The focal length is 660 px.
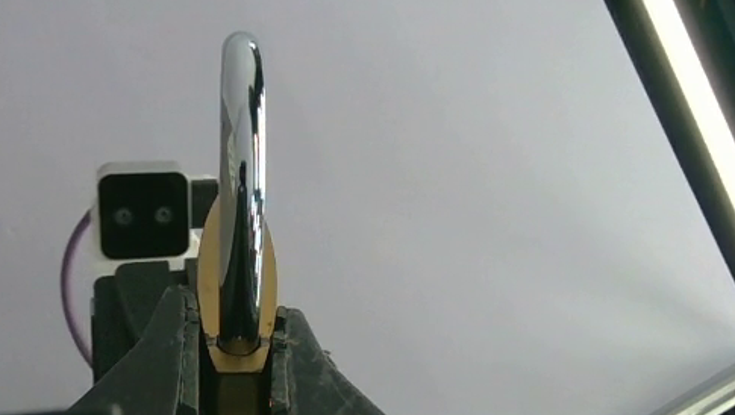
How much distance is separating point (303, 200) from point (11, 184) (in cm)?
33.8

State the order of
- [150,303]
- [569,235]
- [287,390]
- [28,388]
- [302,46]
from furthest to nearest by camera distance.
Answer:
[569,235]
[302,46]
[28,388]
[150,303]
[287,390]

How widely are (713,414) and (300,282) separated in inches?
22.12

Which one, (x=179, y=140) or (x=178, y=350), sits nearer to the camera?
(x=178, y=350)

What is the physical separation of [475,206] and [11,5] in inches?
23.60

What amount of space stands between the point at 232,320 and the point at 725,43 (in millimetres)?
2521

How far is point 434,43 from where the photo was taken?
843 mm

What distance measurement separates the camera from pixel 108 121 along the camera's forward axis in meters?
0.723

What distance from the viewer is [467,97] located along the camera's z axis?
852 millimetres

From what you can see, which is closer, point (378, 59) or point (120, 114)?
point (120, 114)

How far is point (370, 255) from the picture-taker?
2.649 feet

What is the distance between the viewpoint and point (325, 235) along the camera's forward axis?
792 millimetres

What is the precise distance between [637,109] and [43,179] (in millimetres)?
749

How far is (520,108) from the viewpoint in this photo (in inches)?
34.32

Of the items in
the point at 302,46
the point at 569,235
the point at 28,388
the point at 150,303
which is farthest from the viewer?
the point at 569,235

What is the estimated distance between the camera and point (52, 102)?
27.78 inches

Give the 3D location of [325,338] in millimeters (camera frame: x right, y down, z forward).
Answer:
(-53, 158, 785)

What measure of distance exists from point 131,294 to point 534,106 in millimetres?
717

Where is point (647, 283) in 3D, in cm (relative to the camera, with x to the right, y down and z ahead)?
(35.9, 10.1, 91.2)

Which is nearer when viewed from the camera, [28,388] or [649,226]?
[28,388]

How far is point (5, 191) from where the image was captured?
0.685m

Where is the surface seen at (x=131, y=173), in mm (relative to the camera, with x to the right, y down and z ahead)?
(-106, -16, 283)

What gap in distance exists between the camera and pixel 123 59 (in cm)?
73.2
